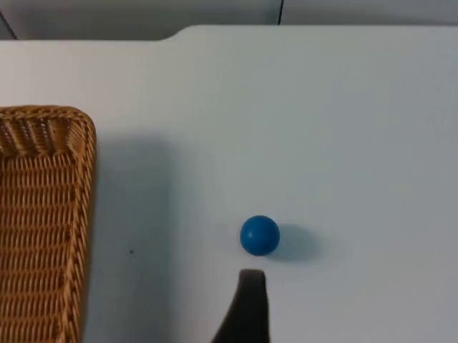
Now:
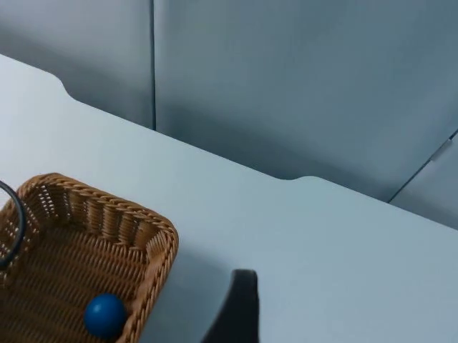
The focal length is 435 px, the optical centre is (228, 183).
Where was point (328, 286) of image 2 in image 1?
[237, 121]
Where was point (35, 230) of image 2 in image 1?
out of view
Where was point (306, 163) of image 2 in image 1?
[185, 16]
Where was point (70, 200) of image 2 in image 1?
out of view
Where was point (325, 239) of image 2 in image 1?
[221, 79]
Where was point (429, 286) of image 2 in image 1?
[334, 83]
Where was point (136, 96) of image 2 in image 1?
out of view
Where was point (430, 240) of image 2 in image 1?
[325, 41]
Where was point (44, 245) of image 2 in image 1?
out of view
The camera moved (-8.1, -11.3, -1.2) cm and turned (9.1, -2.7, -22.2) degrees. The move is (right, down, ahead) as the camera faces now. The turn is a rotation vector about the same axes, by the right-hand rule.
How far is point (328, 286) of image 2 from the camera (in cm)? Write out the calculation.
In image 1: (237, 121)
Lens distortion: small
Corrected for the turn = (237, 121) rotated by (-9.1, 2.7, 22.2) degrees = (266, 201)
Shift in y = 201 - 286 = -85 px
Pixels from centre = 201 - 183 = 18 px
Depth = (focal length · move down - pixels from centre · move ahead) / shift = (435 · (-11.3) - 18 · (-1.2)) / (-85) = (-4915.5 - (-21.6)) / (-85) = -4893.9 / (-85) = 57.6 cm
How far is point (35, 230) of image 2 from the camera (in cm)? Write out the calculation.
In image 1: out of view, so can't triangulate
Depth ≈ 53.4 cm
